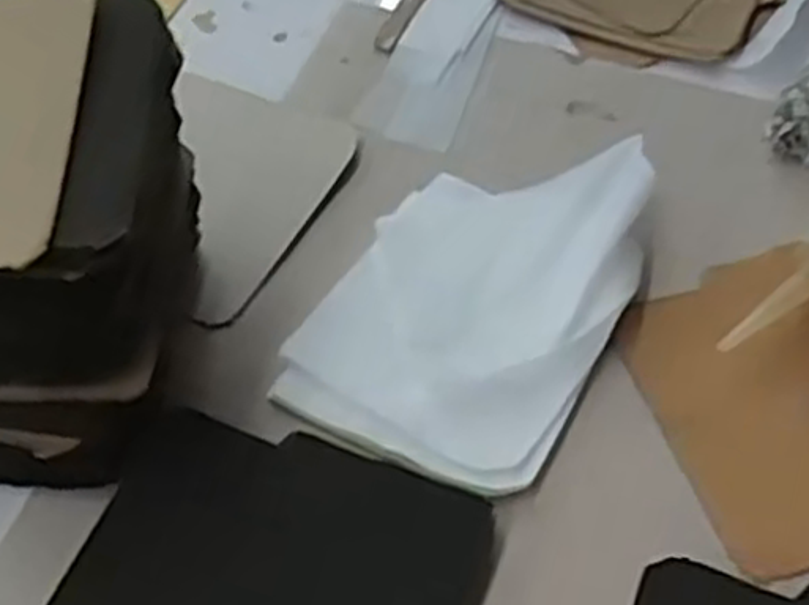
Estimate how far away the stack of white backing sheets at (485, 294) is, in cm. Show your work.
Edge pixels: (638, 135), (452, 485)
True size ≈ 16.4 cm
Size in the image = √((638 − 452)² + (485 − 135)²) = 396 px
Focal length ≈ 1120 px
Depth = focal length × true size ÷ size in the image = 1120 × 16.4 ÷ 396 = 46.4 cm
